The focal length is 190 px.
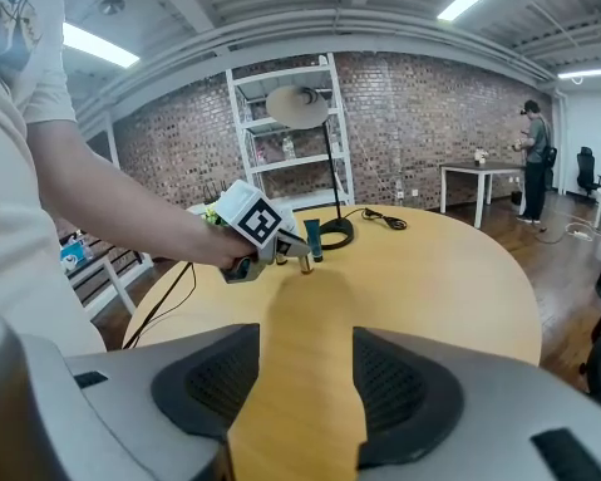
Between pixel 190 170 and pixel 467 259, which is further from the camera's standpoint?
pixel 190 170

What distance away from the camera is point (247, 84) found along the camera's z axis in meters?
1.474

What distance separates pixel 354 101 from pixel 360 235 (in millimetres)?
2320

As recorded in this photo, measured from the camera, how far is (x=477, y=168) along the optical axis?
5.364 ft

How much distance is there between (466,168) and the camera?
1.744m

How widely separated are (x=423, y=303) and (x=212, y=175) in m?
2.678

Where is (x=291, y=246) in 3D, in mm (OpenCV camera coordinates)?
(-16, 11, 341)

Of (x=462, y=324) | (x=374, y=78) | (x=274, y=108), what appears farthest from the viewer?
(x=374, y=78)

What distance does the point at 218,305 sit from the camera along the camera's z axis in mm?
380

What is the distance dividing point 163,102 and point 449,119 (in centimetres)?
411.7

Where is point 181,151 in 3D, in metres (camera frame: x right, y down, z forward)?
(-1.648, -1.201, 2.209)

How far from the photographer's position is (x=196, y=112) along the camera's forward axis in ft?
6.640

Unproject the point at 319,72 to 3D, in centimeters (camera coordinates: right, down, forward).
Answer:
(16.4, -161.0, 142.6)

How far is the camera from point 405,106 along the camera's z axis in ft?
6.514

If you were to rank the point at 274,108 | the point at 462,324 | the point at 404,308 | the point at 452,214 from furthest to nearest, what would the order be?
the point at 452,214 > the point at 274,108 > the point at 404,308 > the point at 462,324

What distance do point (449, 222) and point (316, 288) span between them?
0.497m

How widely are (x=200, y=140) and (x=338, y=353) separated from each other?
110.29 inches

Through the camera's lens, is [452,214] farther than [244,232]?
Yes

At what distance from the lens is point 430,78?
5.871 feet

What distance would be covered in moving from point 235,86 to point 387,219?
6.047 ft

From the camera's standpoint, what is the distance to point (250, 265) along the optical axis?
0.314m

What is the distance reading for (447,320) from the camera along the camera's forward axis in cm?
22.7

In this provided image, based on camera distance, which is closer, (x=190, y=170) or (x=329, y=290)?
(x=329, y=290)
